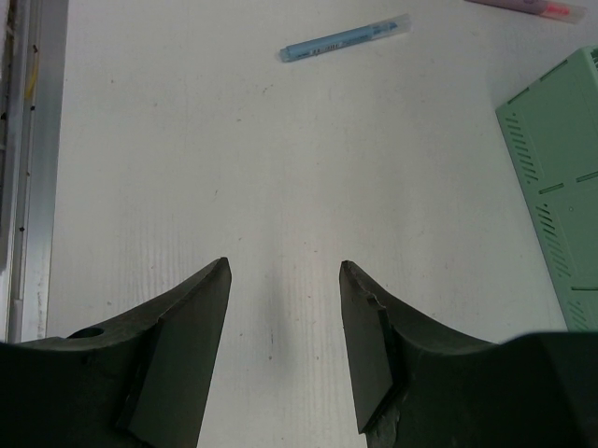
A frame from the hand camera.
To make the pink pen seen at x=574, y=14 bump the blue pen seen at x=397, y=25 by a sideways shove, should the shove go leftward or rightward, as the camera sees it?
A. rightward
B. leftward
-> B
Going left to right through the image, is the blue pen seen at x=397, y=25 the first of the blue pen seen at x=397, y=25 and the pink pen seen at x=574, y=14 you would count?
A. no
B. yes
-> B
